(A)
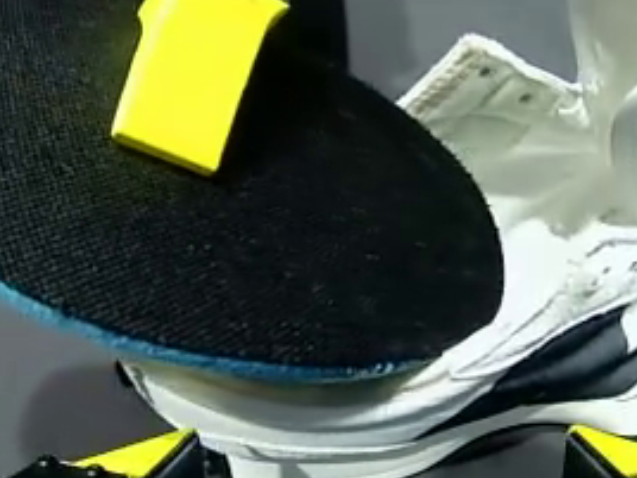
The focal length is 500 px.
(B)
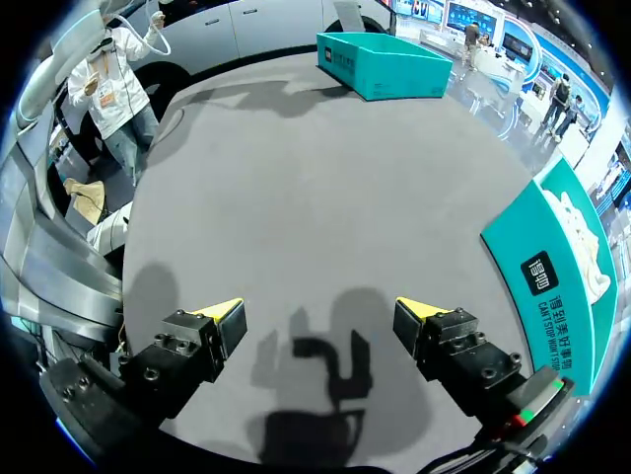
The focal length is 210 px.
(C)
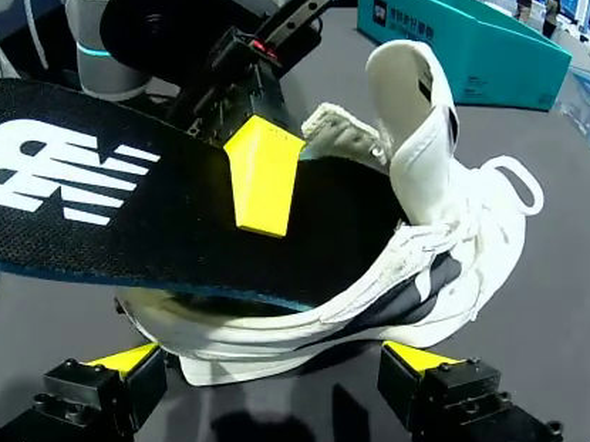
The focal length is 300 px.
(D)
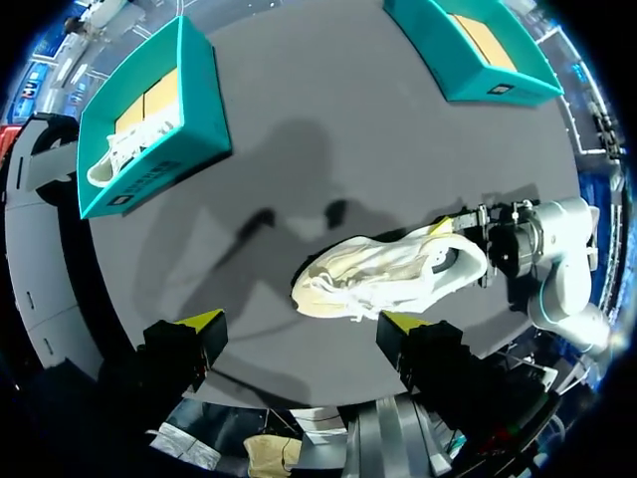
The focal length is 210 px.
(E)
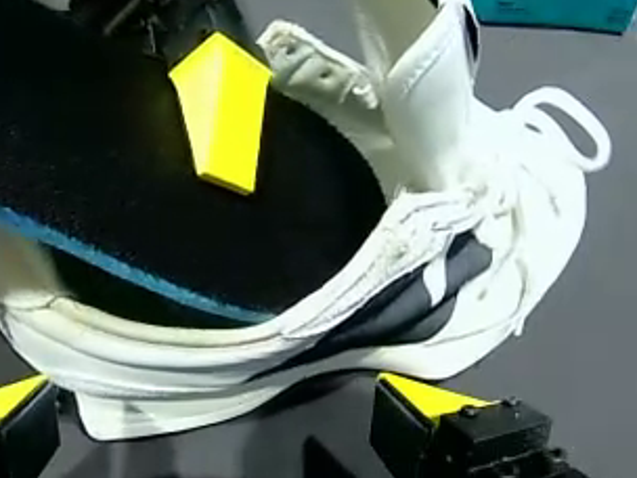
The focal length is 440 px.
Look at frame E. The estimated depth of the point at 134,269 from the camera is 0.082 m.
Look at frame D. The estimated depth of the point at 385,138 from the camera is 0.301 m.
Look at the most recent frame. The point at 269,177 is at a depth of 0.131 m.
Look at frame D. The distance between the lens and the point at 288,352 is 0.385 m.
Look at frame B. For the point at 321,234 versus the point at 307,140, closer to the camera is the point at 321,234.
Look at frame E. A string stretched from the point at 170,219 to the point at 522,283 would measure 0.151 m.
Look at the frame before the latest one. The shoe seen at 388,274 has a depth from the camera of 0.246 m.
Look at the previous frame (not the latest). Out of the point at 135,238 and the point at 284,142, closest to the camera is the point at 284,142.
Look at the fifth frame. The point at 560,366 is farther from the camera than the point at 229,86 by 0.100 m.
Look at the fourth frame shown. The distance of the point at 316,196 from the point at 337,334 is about 0.252 m.
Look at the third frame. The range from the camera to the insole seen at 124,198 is 0.074 m.
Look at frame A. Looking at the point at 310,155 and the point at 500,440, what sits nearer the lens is the point at 310,155.
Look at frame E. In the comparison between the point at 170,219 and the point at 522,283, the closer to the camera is the point at 170,219.
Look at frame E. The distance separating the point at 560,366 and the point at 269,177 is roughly 0.192 m.
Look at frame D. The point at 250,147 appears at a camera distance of 0.325 m.
